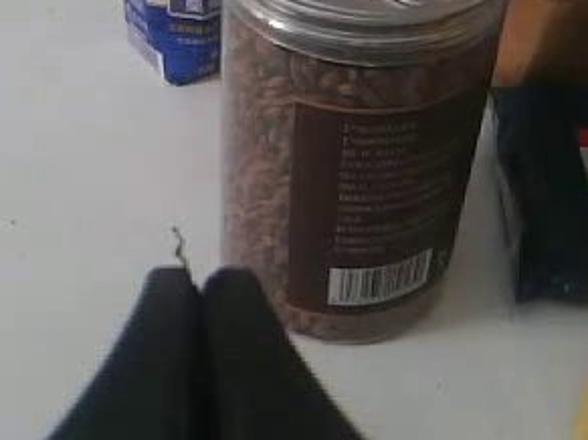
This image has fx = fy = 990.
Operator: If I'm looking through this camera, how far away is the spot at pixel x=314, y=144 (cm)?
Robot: 25.3 centimetres
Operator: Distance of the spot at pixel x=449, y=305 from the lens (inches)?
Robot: 12.8 inches
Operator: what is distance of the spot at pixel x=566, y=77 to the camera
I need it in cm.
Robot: 37.5 centimetres
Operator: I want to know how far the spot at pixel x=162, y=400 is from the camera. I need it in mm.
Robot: 88 millimetres
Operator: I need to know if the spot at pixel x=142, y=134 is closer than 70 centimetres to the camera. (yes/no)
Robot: yes
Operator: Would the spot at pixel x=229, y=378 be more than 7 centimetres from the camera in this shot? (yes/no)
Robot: yes
